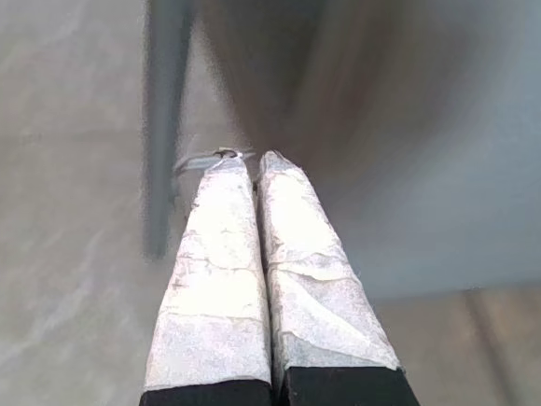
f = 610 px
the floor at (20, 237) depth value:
0.87 metres
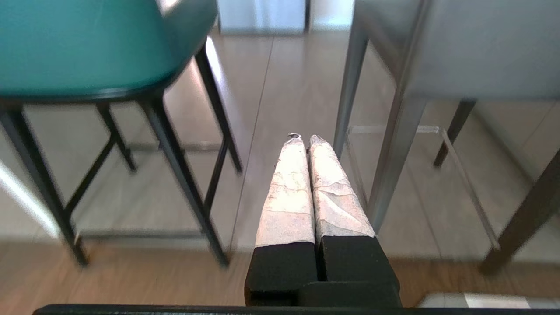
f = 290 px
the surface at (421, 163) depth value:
1.08 metres
